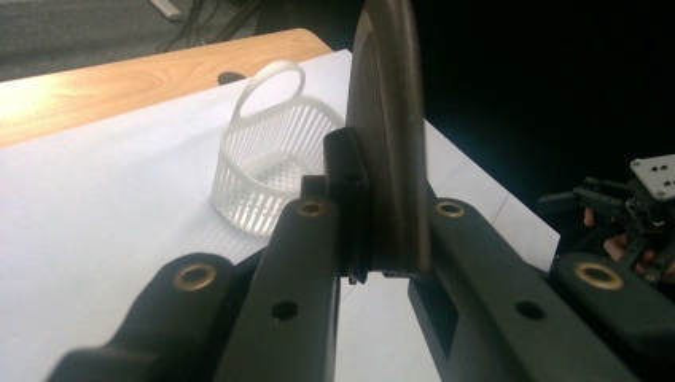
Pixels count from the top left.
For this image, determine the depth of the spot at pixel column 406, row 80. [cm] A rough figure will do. About 7 cm.
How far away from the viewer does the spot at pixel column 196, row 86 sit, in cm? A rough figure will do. About 46 cm.
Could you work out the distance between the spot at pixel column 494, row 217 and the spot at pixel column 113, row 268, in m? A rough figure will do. About 0.49 m.
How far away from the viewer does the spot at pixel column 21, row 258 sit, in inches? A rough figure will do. About 10 in.
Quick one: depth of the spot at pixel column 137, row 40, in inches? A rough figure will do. About 53 in.
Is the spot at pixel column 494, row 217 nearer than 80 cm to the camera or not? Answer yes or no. Yes.
